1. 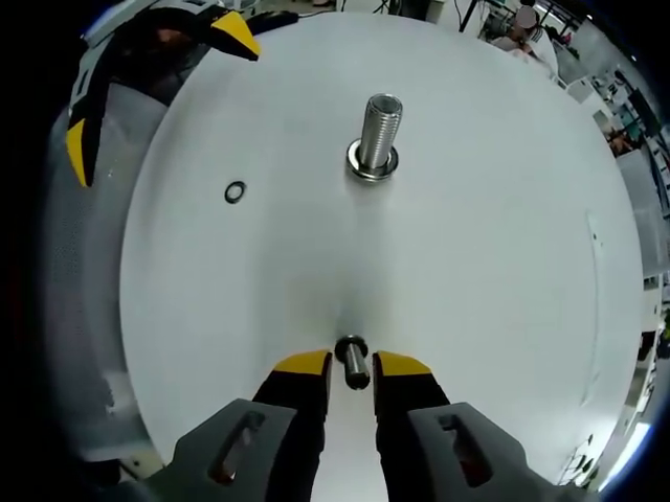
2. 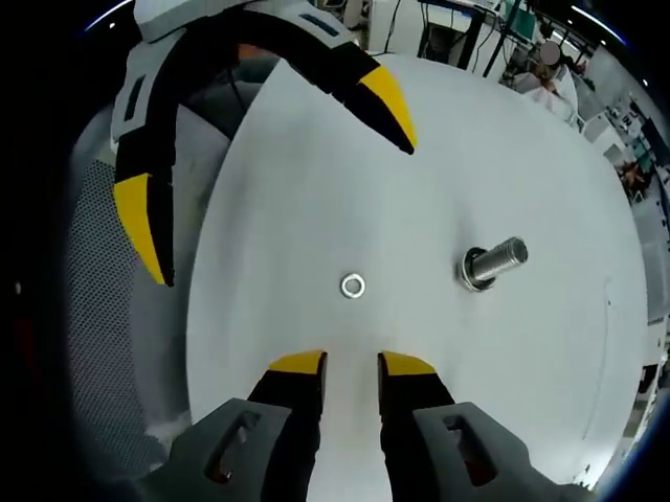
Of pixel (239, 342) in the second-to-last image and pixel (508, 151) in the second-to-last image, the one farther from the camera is pixel (508, 151) in the second-to-last image.
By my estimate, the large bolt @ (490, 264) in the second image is 0.128 meters from the camera.
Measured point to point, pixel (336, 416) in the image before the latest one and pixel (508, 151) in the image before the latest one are 0.286 meters apart.
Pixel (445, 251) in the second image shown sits 0.174 meters from the camera.
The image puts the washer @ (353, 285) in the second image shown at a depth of 0.167 meters.
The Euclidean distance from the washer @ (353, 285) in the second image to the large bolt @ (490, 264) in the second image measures 0.102 meters.
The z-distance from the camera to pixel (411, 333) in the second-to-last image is 0.135 meters.
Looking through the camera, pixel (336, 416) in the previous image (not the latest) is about 0.124 meters away.
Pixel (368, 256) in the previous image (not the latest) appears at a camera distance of 0.144 meters.
